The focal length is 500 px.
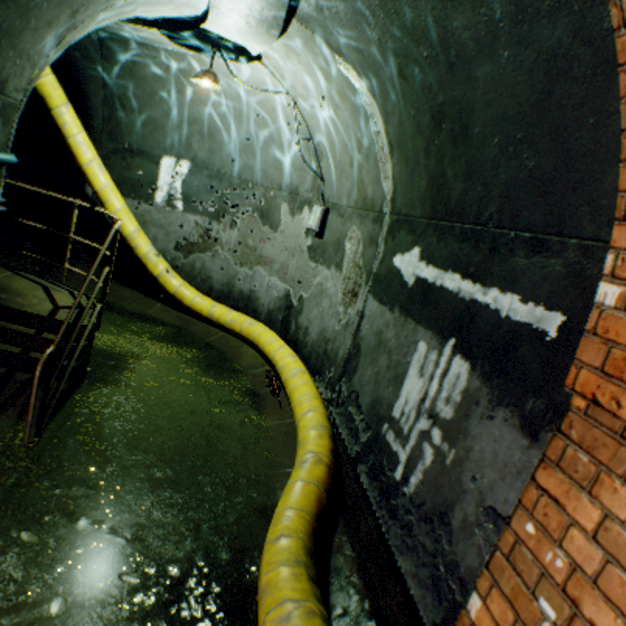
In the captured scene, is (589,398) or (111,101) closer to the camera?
(589,398)

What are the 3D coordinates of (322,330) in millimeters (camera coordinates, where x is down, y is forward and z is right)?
(288, 7726, 99)

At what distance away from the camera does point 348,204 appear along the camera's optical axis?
298 inches

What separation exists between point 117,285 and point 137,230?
1492 millimetres

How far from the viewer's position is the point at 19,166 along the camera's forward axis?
1398cm

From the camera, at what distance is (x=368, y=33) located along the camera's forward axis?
4717 mm

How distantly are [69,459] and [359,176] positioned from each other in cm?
513

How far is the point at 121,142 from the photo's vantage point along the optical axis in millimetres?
9773

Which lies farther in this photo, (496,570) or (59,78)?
(59,78)

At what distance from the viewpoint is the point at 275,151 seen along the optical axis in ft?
29.4

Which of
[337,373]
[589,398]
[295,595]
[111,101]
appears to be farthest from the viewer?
[111,101]

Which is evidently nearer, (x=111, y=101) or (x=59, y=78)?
(x=111, y=101)

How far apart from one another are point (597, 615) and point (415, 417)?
2.85 meters

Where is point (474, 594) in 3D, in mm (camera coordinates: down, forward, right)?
(1030, 1827, 578)

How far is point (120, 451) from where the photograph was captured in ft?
16.9

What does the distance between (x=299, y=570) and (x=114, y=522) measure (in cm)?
185

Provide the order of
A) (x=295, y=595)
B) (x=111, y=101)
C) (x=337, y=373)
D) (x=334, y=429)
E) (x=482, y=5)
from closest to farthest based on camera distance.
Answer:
(x=295, y=595) → (x=482, y=5) → (x=334, y=429) → (x=337, y=373) → (x=111, y=101)

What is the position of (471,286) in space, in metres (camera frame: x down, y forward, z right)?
(-0.18, 3.90, 1.14)

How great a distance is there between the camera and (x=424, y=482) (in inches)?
148

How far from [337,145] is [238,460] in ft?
15.3

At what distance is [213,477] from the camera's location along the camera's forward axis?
16.6ft

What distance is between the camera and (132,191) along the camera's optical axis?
10.1m

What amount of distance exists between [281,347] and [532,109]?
5.60 meters
